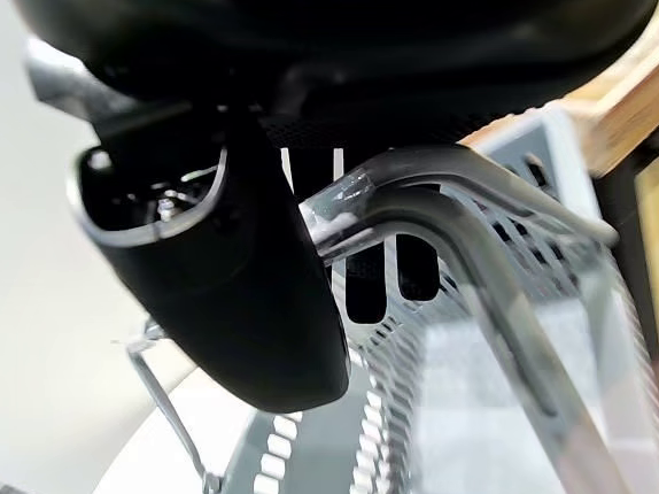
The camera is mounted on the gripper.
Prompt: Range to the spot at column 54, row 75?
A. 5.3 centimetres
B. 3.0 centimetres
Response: A

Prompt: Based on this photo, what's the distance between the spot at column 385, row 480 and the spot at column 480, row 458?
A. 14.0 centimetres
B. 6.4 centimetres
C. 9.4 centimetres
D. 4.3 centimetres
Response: C

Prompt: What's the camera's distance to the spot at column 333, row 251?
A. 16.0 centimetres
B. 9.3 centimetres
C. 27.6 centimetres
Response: B

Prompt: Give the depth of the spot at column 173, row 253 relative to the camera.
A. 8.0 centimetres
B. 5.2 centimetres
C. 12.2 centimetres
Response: B

